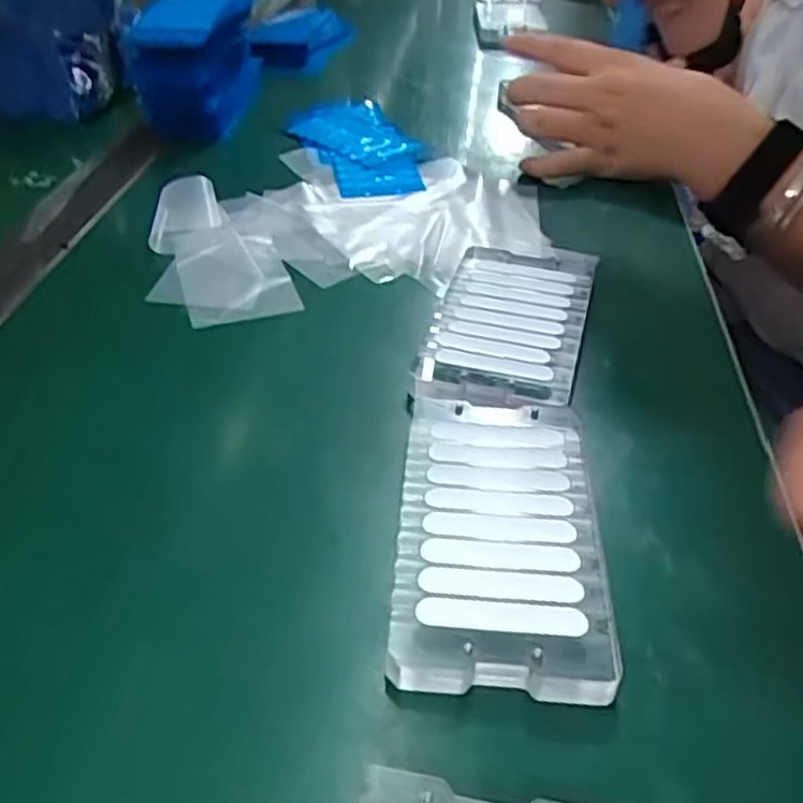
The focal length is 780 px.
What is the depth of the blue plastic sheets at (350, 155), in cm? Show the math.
Opposite edges: (286, 127), (424, 189)
Real size ≈ 10.7 cm
Apparent size = √((424 − 286)² + (189 − 127)²) = 151 px
Distance from the camera = focal length × real size / apparent size = 780 × 10.7 / 151 = 55.3 cm
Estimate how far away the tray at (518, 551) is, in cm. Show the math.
Opposite edges: (533, 407), (535, 701)
Real size ≈ 10.2 cm
Apparent size = √((535 − 533)² + (701 − 407)²) = 294 px
Distance from the camera = focal length × real size / apparent size = 780 × 10.2 / 294 = 27.1 cm
